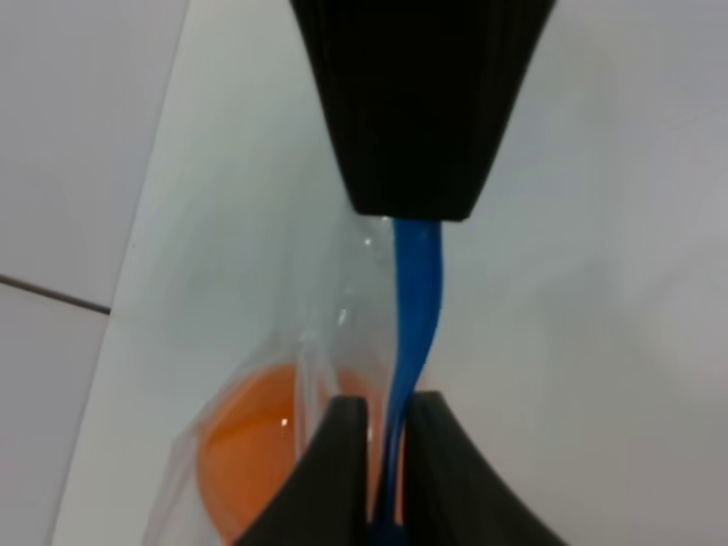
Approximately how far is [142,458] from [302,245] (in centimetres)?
14.9

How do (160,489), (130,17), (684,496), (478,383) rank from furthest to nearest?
(130,17)
(160,489)
(478,383)
(684,496)

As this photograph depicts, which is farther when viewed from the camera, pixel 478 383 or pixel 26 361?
pixel 26 361

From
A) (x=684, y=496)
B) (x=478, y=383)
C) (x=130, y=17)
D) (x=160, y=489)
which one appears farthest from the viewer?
(x=130, y=17)

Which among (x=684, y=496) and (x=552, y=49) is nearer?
(x=684, y=496)

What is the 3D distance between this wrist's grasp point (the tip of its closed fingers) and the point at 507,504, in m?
0.040

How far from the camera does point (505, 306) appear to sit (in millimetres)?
263

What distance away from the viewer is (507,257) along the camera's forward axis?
0.884ft

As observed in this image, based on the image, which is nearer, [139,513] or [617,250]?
[617,250]

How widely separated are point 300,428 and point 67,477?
0.206 metres

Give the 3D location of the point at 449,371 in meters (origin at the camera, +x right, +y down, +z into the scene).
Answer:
(0.031, 0.037, 0.270)

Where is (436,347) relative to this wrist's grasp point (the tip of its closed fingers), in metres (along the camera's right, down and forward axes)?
(0.023, -0.002, 0.153)

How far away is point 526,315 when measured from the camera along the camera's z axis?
25.6cm

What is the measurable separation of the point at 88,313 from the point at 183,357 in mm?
87

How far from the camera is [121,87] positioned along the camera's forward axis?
18.31 inches

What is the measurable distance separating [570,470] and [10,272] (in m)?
0.325

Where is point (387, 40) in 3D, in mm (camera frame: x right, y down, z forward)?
(2, -30, 87)

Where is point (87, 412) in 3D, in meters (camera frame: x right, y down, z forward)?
(-0.175, 0.084, 0.430)

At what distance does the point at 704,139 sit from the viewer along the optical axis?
0.768 feet

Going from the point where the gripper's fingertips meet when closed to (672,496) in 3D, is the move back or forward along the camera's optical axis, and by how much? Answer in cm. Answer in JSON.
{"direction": "forward", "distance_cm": 8.1}

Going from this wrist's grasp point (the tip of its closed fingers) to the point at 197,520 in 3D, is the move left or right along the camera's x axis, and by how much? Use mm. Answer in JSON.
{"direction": "left", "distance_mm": 87}

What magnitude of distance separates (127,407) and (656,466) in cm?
30.1

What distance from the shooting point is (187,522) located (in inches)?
13.45

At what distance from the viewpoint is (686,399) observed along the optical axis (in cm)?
21.1

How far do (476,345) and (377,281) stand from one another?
0.206ft

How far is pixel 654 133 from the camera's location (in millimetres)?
247

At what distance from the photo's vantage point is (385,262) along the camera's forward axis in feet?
1.021
